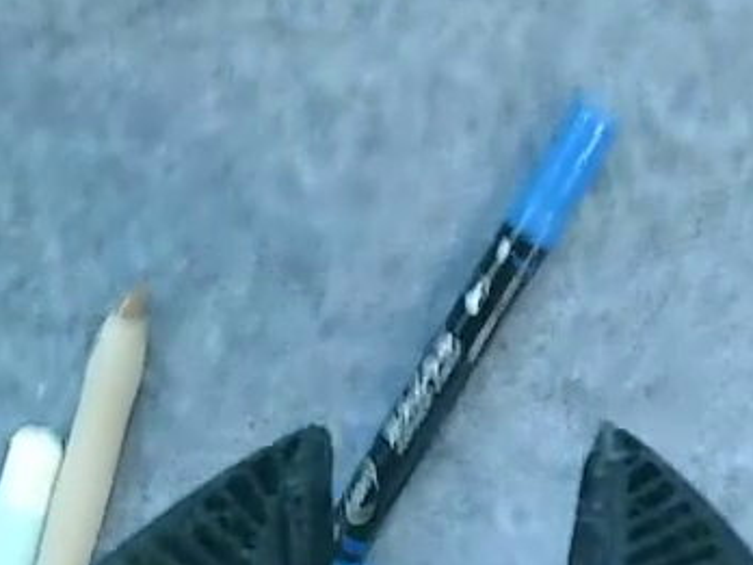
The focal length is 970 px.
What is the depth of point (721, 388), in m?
0.184
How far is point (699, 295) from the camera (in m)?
0.181
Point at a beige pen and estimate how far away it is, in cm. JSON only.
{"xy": [113, 371], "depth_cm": 19.3}
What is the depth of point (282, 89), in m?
0.183
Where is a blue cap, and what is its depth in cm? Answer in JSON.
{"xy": [576, 154], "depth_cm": 17.2}
